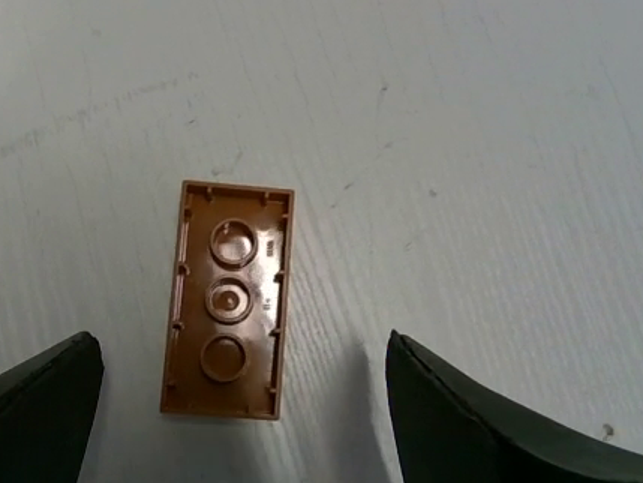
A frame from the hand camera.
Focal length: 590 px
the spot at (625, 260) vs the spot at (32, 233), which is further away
The spot at (625, 260)
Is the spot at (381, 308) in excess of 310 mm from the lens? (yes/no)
No
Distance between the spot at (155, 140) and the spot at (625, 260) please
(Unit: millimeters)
152 mm
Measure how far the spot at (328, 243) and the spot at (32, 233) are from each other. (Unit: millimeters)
88 mm
